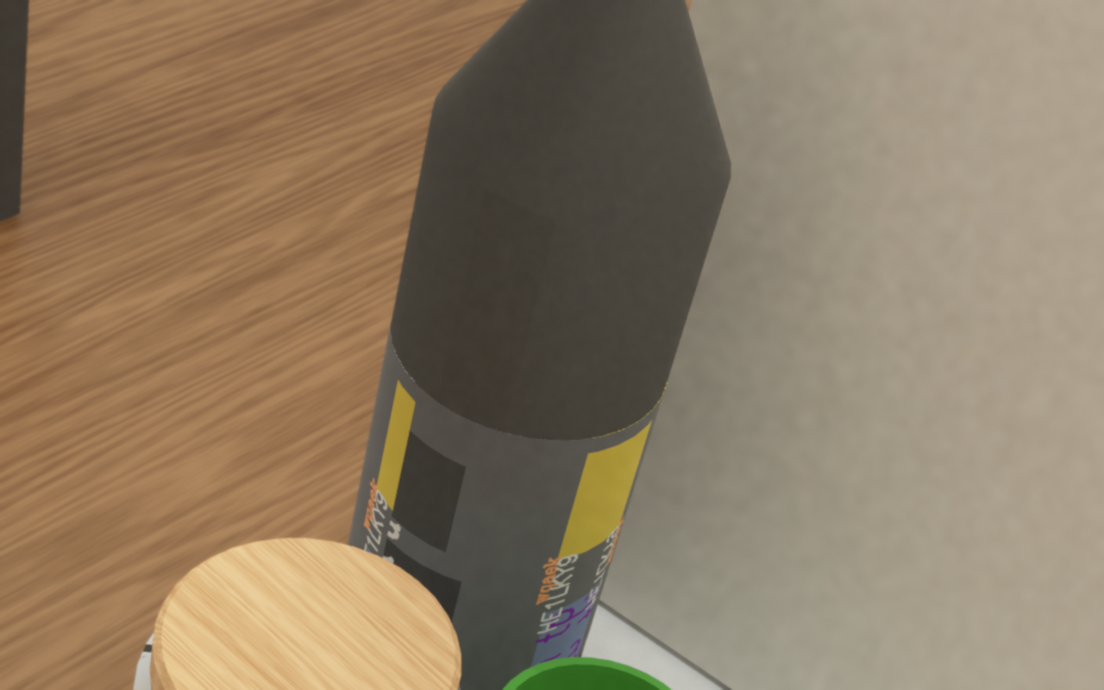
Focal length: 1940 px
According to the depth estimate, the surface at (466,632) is 62.0 centimetres from the camera.
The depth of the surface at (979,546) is 62.3 centimetres.
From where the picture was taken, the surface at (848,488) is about 64.5 centimetres away.
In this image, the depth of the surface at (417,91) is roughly 245.2 centimetres.
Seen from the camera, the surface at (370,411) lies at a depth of 195.4 centimetres.
